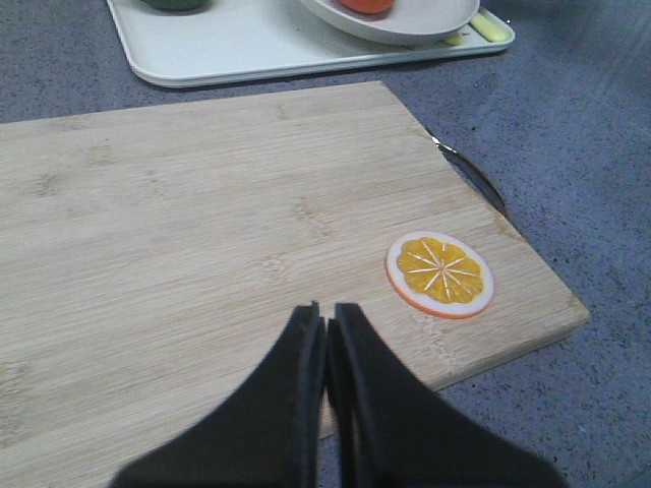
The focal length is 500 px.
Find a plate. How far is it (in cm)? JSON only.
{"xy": [412, 22], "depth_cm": 48.2}
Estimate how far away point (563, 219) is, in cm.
34.5
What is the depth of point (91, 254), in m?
0.251
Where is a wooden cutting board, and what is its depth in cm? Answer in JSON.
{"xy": [168, 231], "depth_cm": 26.8}
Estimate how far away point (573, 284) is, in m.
0.304
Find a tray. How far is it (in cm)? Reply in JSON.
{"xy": [229, 41], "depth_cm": 44.4}
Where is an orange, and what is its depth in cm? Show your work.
Pixel: (434, 269)
Edges: (389, 249), (489, 299)
Size in the image = √((489 − 389)² + (299 − 249)²) = 112 px
Actual size ≈ 5.8 cm
Depth = focal length × actual size ÷ size in the image = 500 × 5.8 ÷ 112 = 25.9 cm
